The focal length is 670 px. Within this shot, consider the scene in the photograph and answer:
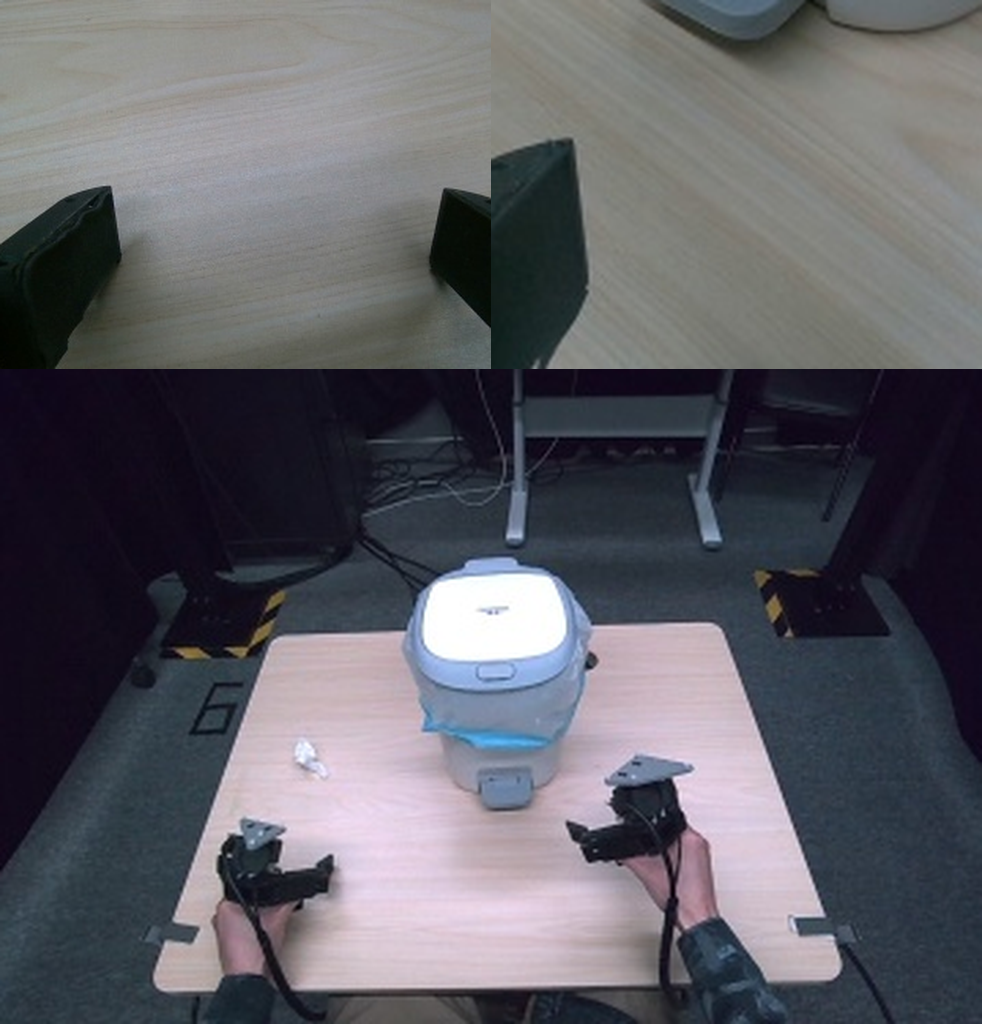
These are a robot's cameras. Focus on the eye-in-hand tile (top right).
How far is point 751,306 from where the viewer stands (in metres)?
0.183

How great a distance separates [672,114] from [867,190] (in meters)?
0.067

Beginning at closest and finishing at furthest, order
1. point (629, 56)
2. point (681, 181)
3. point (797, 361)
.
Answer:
point (797, 361)
point (681, 181)
point (629, 56)

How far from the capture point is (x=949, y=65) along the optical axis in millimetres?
209

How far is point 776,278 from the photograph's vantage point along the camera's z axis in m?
0.185

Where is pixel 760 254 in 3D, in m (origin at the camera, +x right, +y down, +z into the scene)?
(0.007, 0.019, 0.189)

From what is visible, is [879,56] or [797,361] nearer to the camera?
[797,361]

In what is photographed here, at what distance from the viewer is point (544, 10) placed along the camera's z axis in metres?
0.242

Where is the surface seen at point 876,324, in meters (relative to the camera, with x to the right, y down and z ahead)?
(0.037, 0.037, 0.176)

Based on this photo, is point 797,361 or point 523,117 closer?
point 797,361

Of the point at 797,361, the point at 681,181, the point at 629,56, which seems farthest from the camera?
the point at 629,56

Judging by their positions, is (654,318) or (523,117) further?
(523,117)

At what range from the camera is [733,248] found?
19.1 centimetres

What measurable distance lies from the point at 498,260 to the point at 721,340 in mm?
113

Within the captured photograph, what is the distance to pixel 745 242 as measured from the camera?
19.1cm

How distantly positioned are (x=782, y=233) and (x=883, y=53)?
0.072 meters

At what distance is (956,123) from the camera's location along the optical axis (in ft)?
0.655

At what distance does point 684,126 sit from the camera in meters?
0.212

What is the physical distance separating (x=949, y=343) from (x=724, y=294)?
0.061 m

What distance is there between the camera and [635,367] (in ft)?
0.591

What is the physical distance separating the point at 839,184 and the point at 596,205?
7.2cm

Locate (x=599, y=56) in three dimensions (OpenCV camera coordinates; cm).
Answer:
(-4.6, -4.4, 22.9)

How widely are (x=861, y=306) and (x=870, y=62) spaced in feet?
0.268
